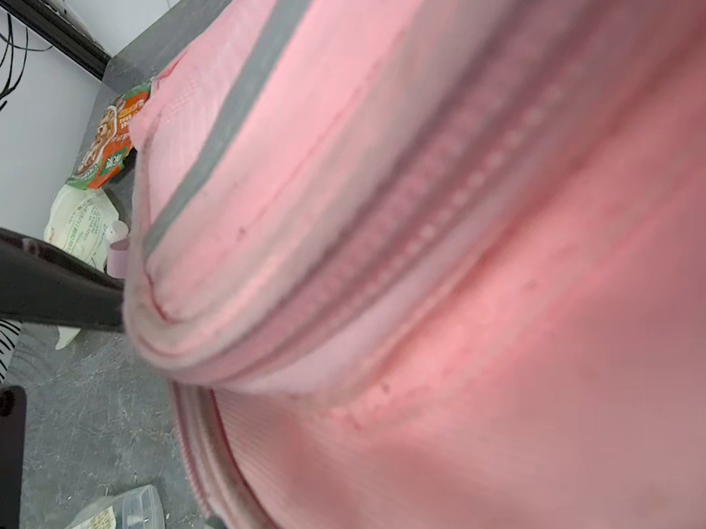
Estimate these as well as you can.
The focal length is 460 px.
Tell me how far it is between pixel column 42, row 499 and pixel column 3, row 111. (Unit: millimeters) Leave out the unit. 537
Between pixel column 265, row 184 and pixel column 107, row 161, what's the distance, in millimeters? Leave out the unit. 518
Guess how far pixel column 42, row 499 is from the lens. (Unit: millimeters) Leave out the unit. 359
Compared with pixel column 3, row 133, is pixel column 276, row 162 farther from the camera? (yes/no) No
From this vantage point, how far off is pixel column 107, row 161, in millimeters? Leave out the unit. 498
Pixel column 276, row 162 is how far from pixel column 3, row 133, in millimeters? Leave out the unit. 748
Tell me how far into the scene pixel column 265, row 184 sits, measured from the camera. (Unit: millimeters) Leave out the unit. 69
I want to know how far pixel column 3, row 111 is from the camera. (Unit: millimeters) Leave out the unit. 601
